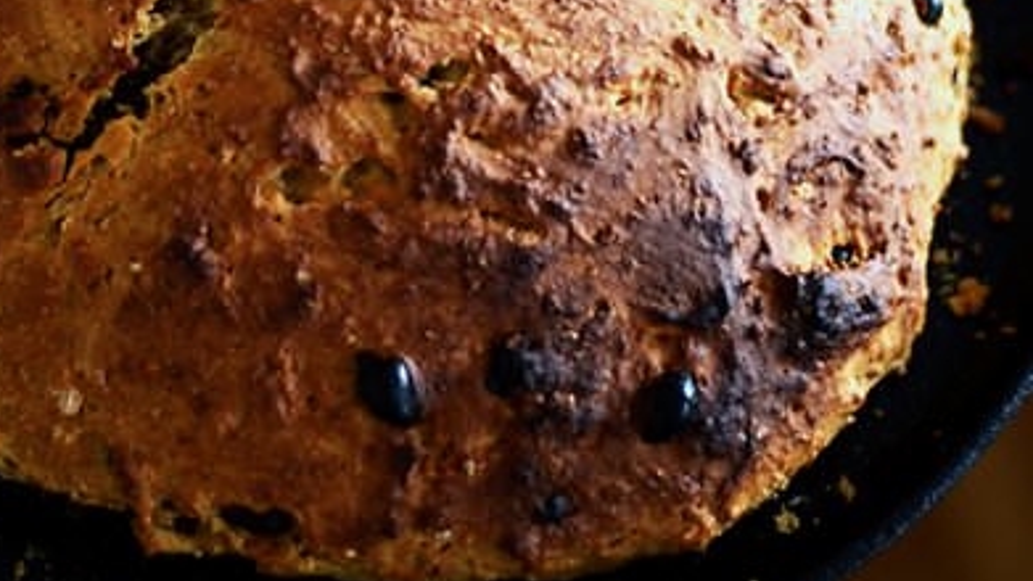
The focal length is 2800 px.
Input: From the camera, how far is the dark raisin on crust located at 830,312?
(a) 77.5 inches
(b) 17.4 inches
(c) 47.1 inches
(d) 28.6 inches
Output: b
